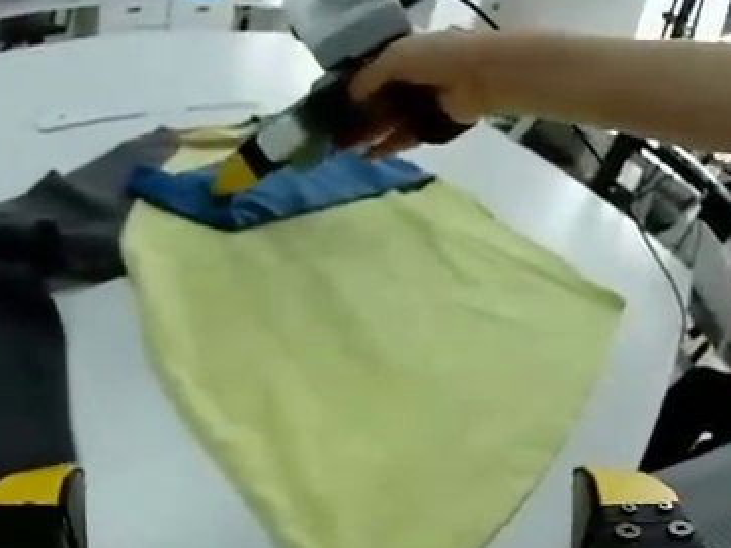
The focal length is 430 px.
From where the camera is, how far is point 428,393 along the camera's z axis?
230 millimetres

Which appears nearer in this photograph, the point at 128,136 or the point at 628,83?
the point at 628,83

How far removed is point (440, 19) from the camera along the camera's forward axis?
376.0cm

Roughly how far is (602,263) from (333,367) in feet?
1.206

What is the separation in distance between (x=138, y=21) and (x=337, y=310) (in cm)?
235.2

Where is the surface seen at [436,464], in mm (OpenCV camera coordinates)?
(36, 93, 195)

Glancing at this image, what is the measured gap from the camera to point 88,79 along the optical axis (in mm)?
501

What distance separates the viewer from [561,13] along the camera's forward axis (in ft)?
12.396

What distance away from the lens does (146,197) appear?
29.3cm

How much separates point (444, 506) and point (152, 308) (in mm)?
185

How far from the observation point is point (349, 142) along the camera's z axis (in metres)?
0.288

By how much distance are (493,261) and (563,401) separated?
0.145 metres

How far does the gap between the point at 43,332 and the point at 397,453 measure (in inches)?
7.67

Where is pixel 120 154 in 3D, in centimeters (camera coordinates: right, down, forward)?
(-22.0, -11.2, 33.6)

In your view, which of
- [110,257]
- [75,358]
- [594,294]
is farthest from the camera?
[594,294]

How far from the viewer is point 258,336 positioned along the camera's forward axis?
227mm

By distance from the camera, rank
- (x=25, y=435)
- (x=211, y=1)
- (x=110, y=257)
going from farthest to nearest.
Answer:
1. (x=211, y=1)
2. (x=110, y=257)
3. (x=25, y=435)

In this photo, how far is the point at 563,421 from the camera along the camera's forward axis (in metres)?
0.239

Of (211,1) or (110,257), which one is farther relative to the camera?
(211,1)

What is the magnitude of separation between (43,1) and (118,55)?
6.802ft

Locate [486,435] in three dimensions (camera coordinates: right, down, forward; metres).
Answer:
(0.068, 0.087, 0.217)

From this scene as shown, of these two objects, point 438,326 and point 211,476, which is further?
point 438,326

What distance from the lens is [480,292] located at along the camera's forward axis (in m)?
0.321
